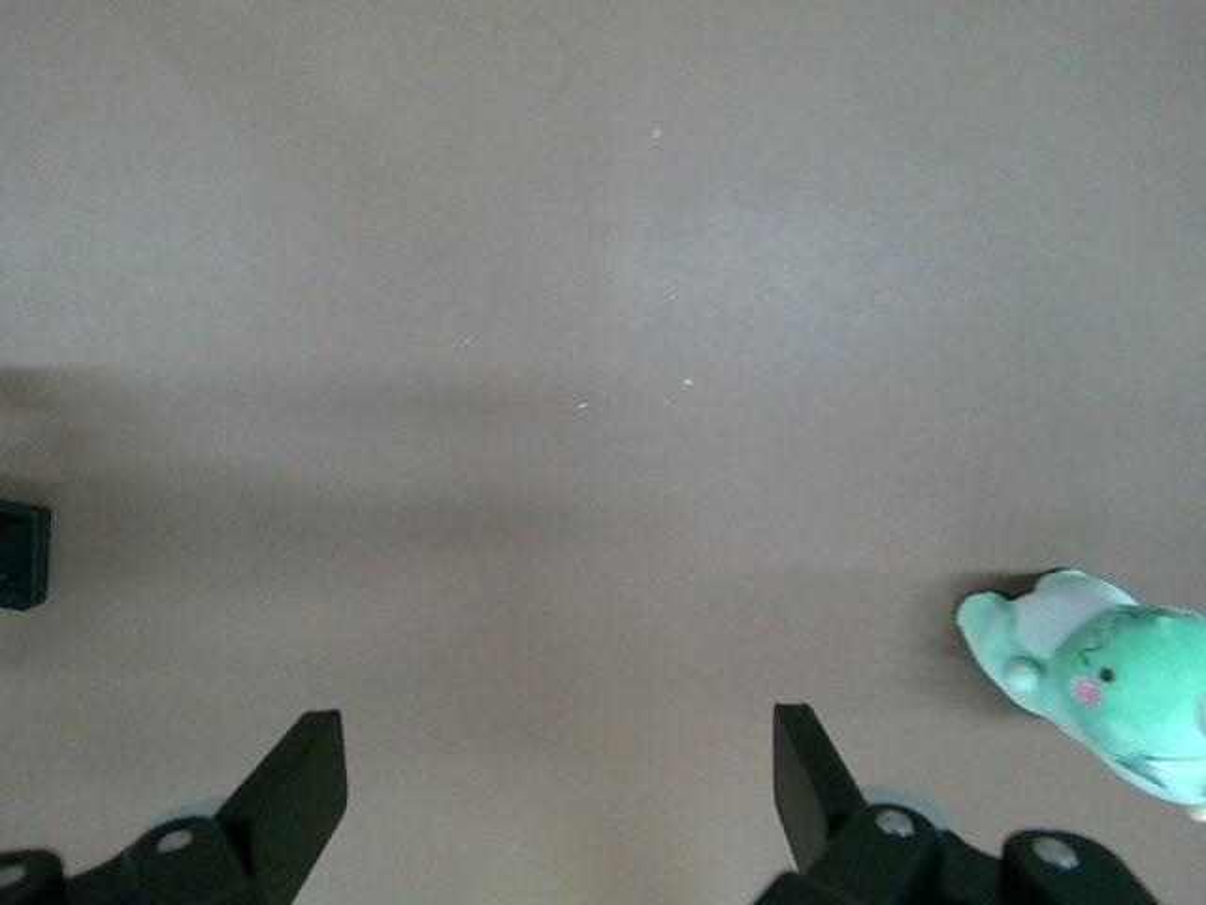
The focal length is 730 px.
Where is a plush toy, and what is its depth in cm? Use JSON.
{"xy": [1112, 668], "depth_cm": 42.4}
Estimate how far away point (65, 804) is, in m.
0.623
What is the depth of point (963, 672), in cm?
59.0
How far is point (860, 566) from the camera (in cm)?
57.5
